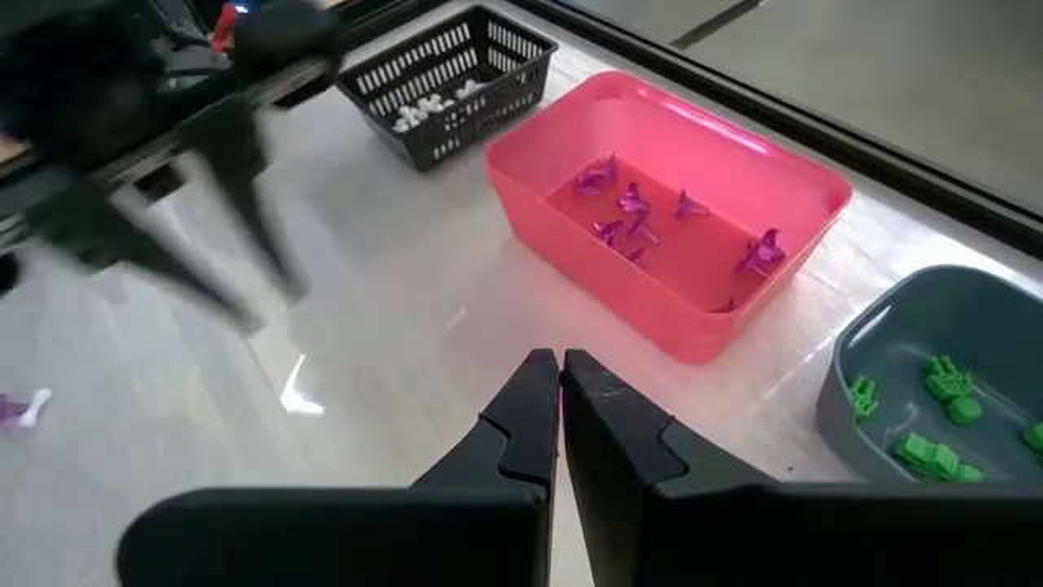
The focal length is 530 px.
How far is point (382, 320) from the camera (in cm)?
34.8
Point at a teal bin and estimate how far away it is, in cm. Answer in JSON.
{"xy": [937, 392], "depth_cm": 26.6}
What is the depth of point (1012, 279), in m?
0.311
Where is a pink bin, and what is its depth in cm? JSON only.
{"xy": [668, 203], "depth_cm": 37.2}
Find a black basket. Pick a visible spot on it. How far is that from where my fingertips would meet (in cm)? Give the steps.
Where the fingertips would meet: at (570, 383), depth: about 10.9 cm
Black basket: at (437, 74), depth: about 47.6 cm
Ahead = object depth - fingertip depth = 47.6 - 10.9 = 36.7 cm
Right of the fingertips: about -8.3 cm
Down from the fingertips: about -21.5 cm
Distance = sqrt(ahead^2 + right^2 + down^2) = sqrt(36.7^2 + (-8.3)^2 + (-21.5)^2) = 43.3 cm
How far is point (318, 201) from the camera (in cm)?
42.4
